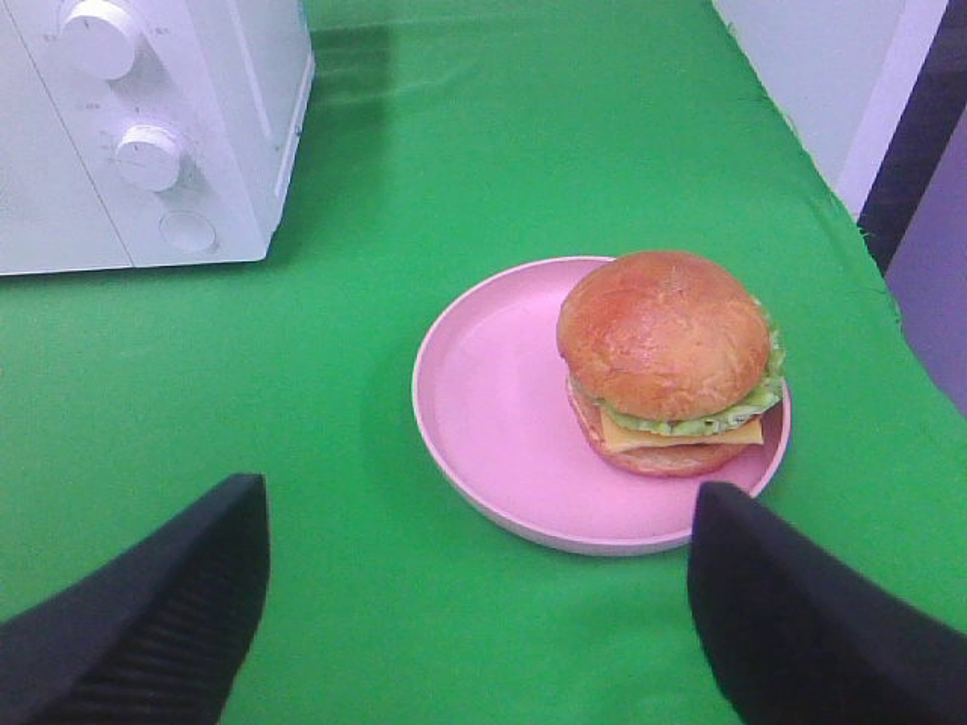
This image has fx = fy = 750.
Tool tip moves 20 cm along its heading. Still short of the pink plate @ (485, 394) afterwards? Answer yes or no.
yes
